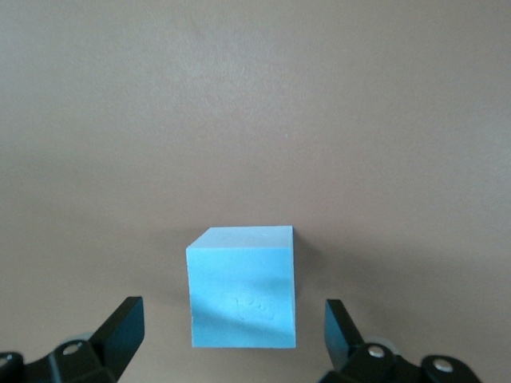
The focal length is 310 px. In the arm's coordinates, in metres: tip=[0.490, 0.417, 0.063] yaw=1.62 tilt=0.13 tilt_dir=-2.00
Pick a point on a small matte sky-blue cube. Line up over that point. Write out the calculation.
Small matte sky-blue cube: at (240, 266)
Spot straight below the gripper: (238, 301)
Offset right in the picture: about 0.002 m
Offset up in the picture: about 0.020 m
Picture right, in the arm's axes = (cos(yaw), sin(yaw)) = (cos(1.62), sin(1.62)) = (-0.049, 0.999)
Picture up, in the arm's axes = (-sin(yaw), cos(yaw)) = (-0.999, -0.049)
Move = offset right * picture right + offset up * picture up = 0.002 * (-0.049, 0.999) + 0.020 * (-0.999, -0.049) = (-0.020, 0.001) m
Goal = tip + move = (0.490, 0.417) + (-0.020, 0.001) = (0.470, 0.418) m
Distance to move = sqrt((-0.020)^2 + 0.001^2) = 0.02002 m
Already lined up (within 0.02 m)? 0.02002 >= 0.02, so no
